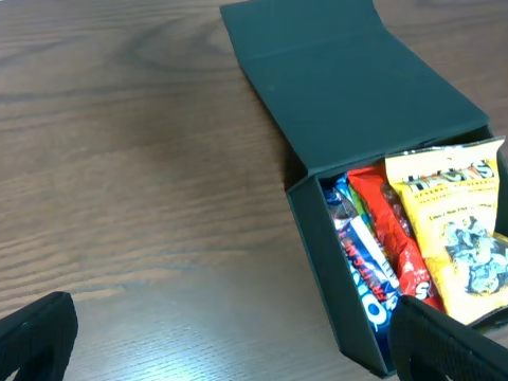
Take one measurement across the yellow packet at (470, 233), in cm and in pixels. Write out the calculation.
Actual span ≈ 15.7 cm
Endpoints: (442, 147), (495, 309)
Span in pixels = sqrt((495 - 442)^2 + (309 - 147)^2) = 170 px
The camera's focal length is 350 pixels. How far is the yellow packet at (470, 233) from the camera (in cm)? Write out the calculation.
Depth = focal length * actual span / span in pixels = 350 * 15.7 / 170 = 32.3 cm
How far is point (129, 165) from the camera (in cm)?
37.0
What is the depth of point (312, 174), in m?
0.308
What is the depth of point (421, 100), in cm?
35.3
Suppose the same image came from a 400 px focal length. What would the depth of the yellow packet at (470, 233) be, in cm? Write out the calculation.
Depth = focal length * actual span / span in pixels = 400 * 15.7 / 170 = 36.9 cm
